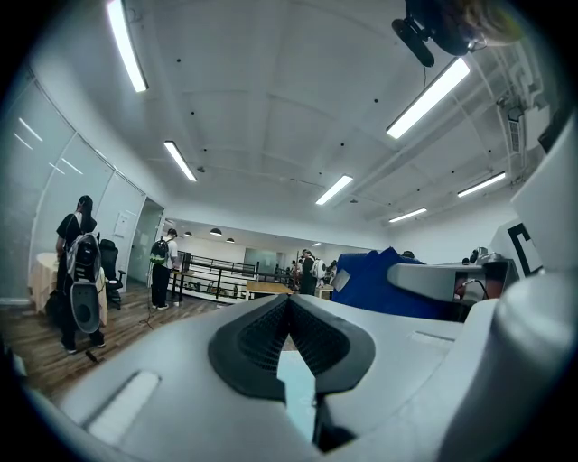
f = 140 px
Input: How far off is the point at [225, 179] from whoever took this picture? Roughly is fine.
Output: 3.9 metres.
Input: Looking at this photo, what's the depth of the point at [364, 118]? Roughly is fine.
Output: 1.7 metres.
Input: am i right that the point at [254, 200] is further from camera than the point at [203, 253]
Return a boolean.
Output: False
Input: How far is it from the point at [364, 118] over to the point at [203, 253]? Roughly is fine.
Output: 6.7 metres.
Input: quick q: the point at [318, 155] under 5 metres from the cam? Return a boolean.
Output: True
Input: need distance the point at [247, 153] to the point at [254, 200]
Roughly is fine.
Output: 1.5 metres.
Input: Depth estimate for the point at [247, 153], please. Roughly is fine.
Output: 2.9 metres.
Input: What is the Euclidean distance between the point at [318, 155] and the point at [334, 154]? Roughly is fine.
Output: 0.4 metres.
